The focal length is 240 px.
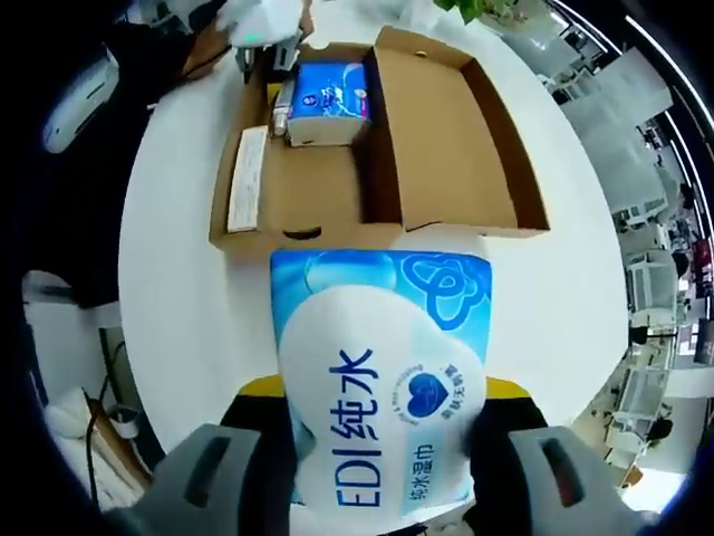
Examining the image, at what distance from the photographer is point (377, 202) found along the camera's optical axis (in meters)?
0.244

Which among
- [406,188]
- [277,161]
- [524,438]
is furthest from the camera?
[277,161]

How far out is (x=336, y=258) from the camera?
0.074 meters

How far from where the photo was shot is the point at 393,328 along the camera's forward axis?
7.1cm

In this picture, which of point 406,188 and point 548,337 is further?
point 548,337

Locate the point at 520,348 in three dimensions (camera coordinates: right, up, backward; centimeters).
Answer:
(22.0, -11.5, -29.1)

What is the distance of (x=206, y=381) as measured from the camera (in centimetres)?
20.1

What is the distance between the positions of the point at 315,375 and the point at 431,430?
0.147ft

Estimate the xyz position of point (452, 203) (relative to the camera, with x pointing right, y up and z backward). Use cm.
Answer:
(7.2, 6.2, -20.0)

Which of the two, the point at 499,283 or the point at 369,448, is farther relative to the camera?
the point at 499,283

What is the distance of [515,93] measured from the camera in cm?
41.6

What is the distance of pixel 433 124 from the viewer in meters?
0.211

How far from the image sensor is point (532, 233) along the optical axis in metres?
0.208

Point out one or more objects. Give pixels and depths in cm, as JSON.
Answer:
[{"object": "light-blue wipes pack", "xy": [380, 380], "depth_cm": 6.8}, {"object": "white desk", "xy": [179, 289], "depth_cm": 20.9}]

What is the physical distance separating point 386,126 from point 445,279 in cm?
19.0

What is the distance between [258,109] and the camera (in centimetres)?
23.5

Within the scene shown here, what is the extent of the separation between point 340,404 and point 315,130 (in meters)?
0.278

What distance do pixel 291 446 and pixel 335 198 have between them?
251mm
